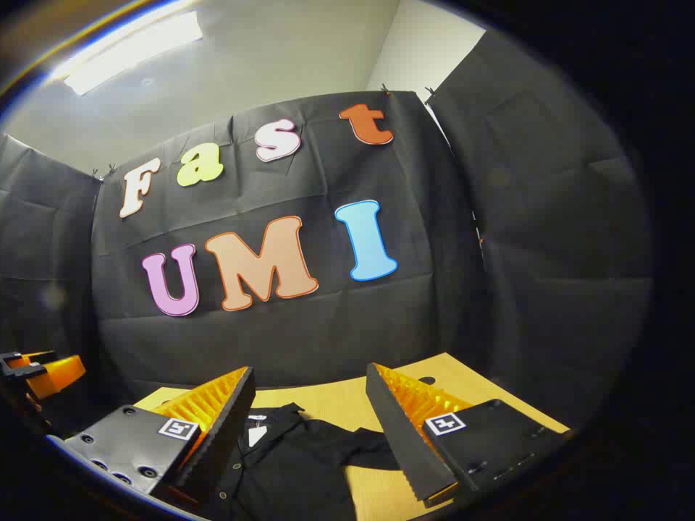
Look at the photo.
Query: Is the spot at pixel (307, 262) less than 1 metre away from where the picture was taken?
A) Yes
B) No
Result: A)
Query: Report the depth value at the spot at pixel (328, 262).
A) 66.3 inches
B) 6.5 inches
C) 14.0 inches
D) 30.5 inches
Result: D)
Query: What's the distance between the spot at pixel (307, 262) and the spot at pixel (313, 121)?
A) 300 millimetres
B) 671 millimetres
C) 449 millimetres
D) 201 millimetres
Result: B)
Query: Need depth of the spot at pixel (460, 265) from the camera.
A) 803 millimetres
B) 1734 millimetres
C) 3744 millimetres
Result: A)
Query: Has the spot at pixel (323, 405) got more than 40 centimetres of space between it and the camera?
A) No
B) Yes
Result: B)
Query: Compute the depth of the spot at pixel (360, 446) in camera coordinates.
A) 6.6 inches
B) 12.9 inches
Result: B)
